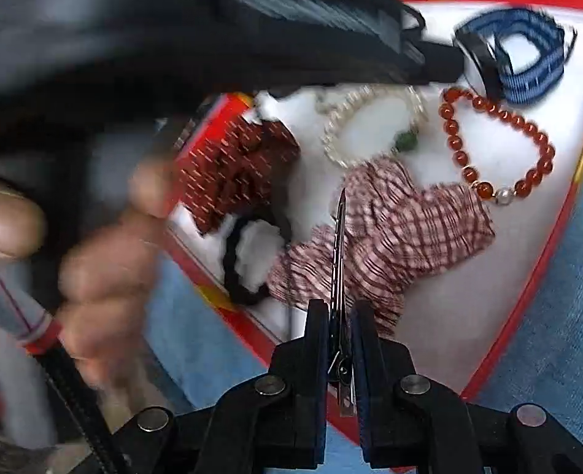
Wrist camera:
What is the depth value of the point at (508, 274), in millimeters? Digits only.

129

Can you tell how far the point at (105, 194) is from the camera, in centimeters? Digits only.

8.7

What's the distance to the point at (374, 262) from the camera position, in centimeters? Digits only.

13.6

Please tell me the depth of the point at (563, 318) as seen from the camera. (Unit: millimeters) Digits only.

113

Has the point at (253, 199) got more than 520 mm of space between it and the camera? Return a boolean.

False

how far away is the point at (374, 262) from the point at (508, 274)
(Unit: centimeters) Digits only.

5.4

